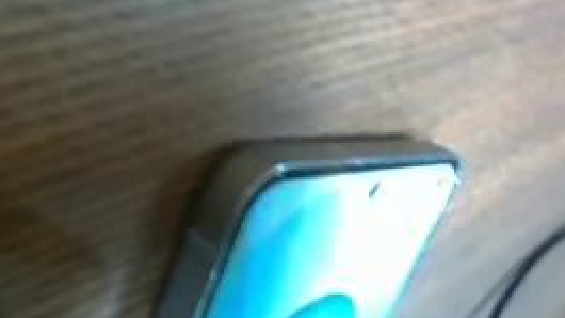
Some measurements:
Q1. I'd like the distance from the camera to the spot at pixel (508, 3). I need it in millimeters.
A1. 147 mm.

Q2. the depth at the spot at pixel (43, 30) (millimeters)?
A2. 62 mm.

Q3. Distance of the spot at pixel (18, 265) from the lens (millimeters)?
A3. 72 mm.

Q4. Compared with the spot at pixel (15, 65), is the spot at pixel (148, 269) farther from the camera?
A4. Yes.

Q5. Quick one: depth of the spot at pixel (167, 60) (millimeters)?
A5. 77 mm.

Q6. Checking: how far is the spot at pixel (24, 86) from my camera right now (millimeters)?
A6. 63 mm.

